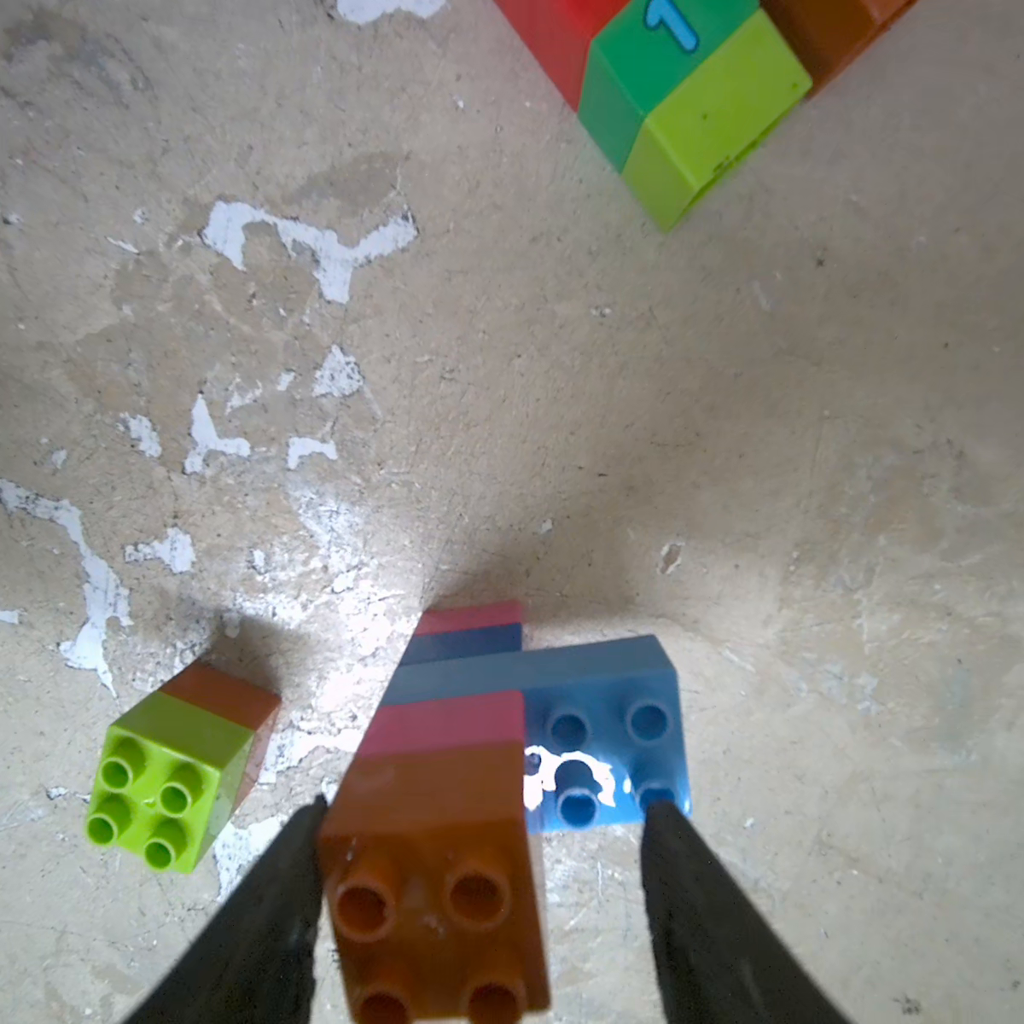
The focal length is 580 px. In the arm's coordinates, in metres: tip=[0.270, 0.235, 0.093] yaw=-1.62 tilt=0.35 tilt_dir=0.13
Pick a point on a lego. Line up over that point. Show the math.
Lego: at (737, 94)
Spot straight below the gripper: (484, 838)
Gap right in the image: about 0.051 m
Gap up in the image: about 0.131 m
Image right, in the arm's axes = (cos(yaw), sin(yaw)) = (cos(-1.62), sin(-1.62)) = (-0.049, -0.999)
Image up, in the arm's axes = (-sin(yaw), cos(yaw)) = (0.999, -0.049)
Move = gap right * image right + gap up * image up = 0.051 * (-0.049, -0.999) + 0.131 * (0.999, -0.049) = (0.128, -0.057) m
Target = tip + move = (0.270, 0.235) + (0.128, -0.057) = (0.398, 0.178) m
Distance to move = sqrt(0.128^2 + (-0.057)^2) = 0.140 m
Lined up already (within 0.02 m)? 0.140 >= 0.02, so no
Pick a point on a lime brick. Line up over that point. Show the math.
Lime brick: at (174, 752)
Spot straight below the gripper: (484, 838)
Gap right in the image: about -0.084 m
Gap up in the image: about -0.015 m, ignoring height (the point only appears above the landing spot because of the viewpoint)
Image right, in the arm's axes = (cos(yaw), sin(yaw)) = (cos(-1.62), sin(-1.62)) = (-0.049, -0.999)
Image up, in the arm's axes = (-sin(yaw), cos(yaw)) = (0.999, -0.049)
Move = gap right * image right + gap up * image up = -0.084 * (-0.049, -0.999) + (-0.015) * (0.999, -0.049) = (-0.011, 0.085) m
Target = tip + move = (0.270, 0.235) + (-0.011, 0.085) = (0.259, 0.320) m
Distance to move = sqrt((-0.011)^2 + 0.085^2) = 0.086 m
Lined up already (within 0.02 m)? 0.086 >= 0.02, so no
